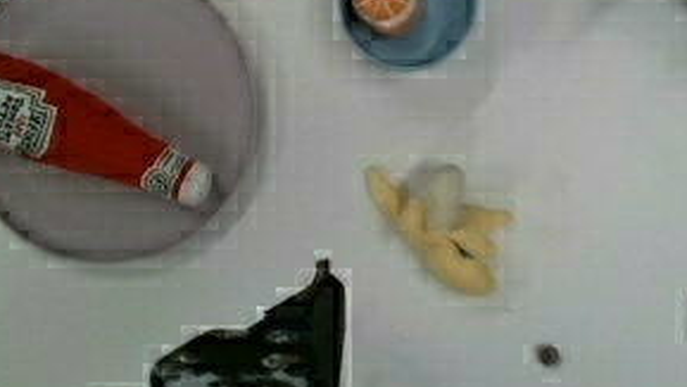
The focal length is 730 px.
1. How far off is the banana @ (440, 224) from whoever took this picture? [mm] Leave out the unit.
555
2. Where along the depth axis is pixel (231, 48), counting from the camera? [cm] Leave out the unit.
57.7
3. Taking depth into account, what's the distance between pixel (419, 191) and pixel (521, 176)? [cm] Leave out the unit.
8.5
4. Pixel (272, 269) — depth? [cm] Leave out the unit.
58.7
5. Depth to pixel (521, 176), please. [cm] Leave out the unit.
58.1
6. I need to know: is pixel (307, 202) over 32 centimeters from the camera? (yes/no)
yes
